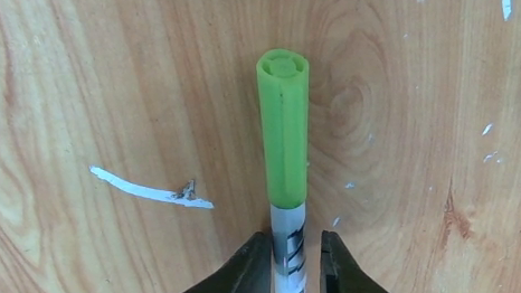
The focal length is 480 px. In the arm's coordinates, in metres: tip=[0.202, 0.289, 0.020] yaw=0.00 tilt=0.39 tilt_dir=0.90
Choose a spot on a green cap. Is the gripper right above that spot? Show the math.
Green cap: at (284, 65)
Spot straight below the gripper: (295, 241)
Gap right in the picture ≈ -0.003 m
Gap up in the picture ≈ 0.059 m
Picture right, in the arm's axes = (cos(yaw), sin(yaw)) = (cos(0.00), sin(0.00)) = (1.000, 0.000)
Picture up, in the arm's axes = (-sin(yaw), cos(yaw)) = (0.000, 1.000)
Move = gap right * picture right + gap up * picture up = -0.003 * (1.000, 0.000) + 0.059 * (0.000, 1.000) = (-0.003, 0.059) m
New position = tip + move = (0.202, 0.289) + (-0.003, 0.059) = (0.199, 0.348) m
Length of the move = sqrt((-0.003)^2 + 0.059^2) = 0.059 m
Lined up (within 0.02 m)? 0.059 >= 0.02, so no
